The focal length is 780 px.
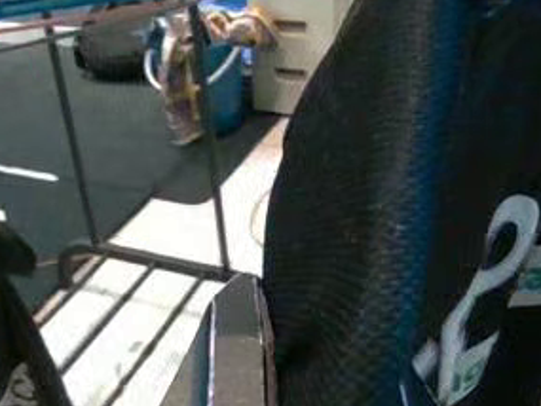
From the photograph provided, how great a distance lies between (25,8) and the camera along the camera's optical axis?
0.82 m

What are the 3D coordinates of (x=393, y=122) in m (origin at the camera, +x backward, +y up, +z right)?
(-0.078, 0.008, 0.012)

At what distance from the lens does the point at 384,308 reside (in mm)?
71

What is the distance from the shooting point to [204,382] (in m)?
0.08

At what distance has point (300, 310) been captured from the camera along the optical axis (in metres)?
0.08

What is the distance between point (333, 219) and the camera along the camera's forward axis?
0.267 ft

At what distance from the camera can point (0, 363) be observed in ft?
2.09

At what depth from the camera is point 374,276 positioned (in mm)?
72

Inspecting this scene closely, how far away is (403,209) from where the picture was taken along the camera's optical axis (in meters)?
0.07

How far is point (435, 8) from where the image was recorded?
8.8cm
